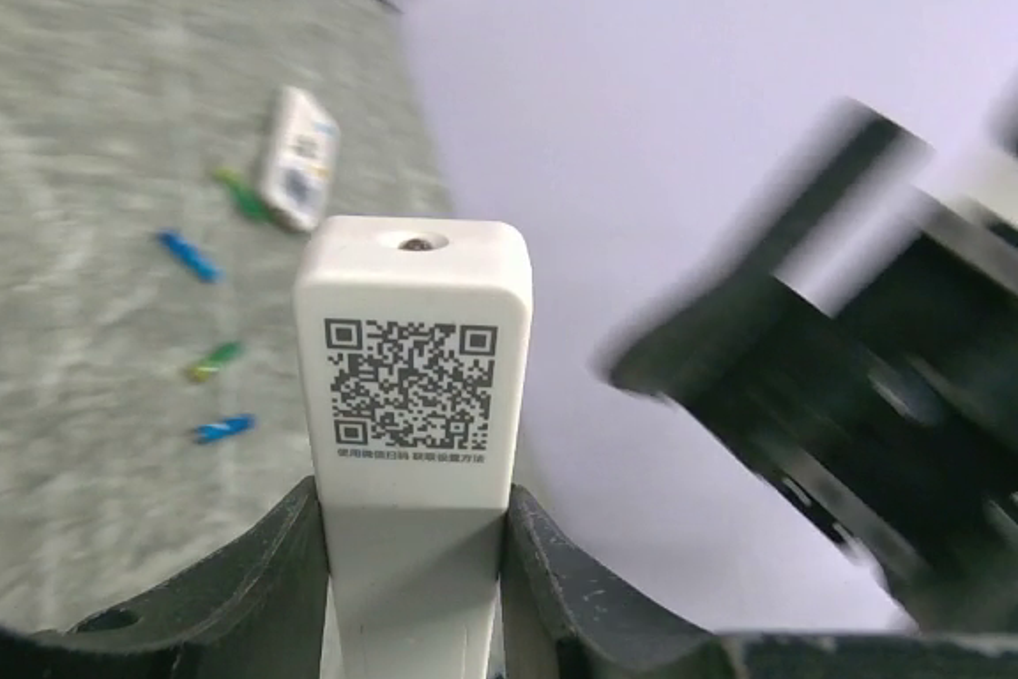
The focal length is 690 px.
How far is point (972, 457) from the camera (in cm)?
19.5
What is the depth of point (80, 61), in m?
0.41
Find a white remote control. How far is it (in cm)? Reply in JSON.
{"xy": [410, 305], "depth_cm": 9.7}
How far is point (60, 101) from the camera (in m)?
0.39
